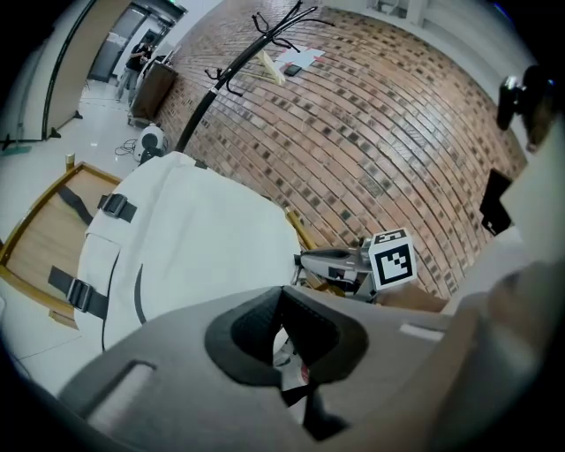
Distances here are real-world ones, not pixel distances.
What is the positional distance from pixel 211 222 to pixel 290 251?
0.576 feet

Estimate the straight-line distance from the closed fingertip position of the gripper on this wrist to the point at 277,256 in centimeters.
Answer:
14.5

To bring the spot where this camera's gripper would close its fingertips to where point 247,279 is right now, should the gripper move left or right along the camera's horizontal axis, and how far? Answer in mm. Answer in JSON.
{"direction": "left", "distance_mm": 60}

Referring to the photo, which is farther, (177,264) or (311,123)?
(311,123)

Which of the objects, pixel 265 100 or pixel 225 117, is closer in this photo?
pixel 265 100

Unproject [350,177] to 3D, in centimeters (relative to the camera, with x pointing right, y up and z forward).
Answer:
(32.2, 21.4, 56.7)

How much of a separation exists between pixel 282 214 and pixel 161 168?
282 millimetres

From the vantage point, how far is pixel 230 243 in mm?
195

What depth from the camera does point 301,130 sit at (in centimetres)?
61.9

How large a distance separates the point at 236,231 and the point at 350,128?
70.4cm

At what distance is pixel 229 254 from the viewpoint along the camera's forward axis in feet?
0.61

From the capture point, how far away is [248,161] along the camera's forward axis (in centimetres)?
76.0

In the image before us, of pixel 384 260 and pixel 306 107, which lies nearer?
pixel 384 260

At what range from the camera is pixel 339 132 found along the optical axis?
1.812 ft

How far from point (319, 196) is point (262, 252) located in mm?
492

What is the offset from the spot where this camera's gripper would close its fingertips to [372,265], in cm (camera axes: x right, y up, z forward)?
(11.8, -0.5, 5.1)

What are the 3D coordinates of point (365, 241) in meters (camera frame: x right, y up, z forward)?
(0.147, -0.032, 0.213)

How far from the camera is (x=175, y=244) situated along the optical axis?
138mm

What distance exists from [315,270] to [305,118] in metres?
0.75

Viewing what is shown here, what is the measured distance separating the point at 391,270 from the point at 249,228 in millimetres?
235

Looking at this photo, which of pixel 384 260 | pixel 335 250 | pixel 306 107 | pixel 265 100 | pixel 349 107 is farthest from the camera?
pixel 265 100

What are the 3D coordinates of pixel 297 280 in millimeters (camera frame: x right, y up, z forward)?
(32, -124, 275)

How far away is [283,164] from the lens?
681 mm

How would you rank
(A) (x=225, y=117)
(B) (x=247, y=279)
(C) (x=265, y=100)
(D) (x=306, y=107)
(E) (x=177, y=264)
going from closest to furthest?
(E) (x=177, y=264) < (B) (x=247, y=279) < (D) (x=306, y=107) < (C) (x=265, y=100) < (A) (x=225, y=117)

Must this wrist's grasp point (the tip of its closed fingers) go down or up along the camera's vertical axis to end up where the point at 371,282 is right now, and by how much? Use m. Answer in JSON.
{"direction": "down", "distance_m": 0.036}

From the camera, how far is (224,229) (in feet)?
0.65

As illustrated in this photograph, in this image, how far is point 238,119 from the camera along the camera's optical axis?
75.3 centimetres
